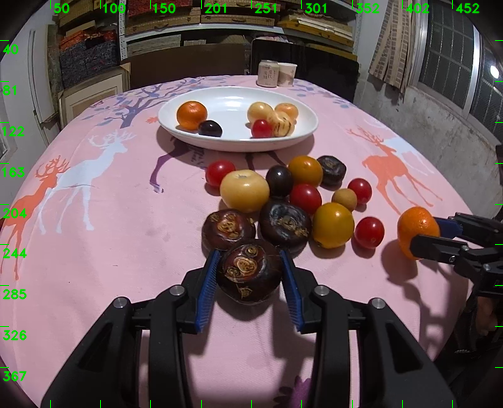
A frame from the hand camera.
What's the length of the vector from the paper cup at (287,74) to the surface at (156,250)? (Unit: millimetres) 632 mm.
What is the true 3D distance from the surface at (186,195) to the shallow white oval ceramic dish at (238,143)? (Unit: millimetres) 77 mm.
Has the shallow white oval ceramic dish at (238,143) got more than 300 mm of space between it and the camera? No.
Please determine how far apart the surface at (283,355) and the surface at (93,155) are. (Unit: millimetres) 346 mm.
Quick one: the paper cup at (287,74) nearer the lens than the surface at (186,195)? No.
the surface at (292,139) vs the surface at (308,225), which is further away The surface at (292,139).
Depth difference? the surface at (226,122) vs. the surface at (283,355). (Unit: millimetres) 199 mm.
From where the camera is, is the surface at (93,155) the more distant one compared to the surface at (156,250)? Yes.
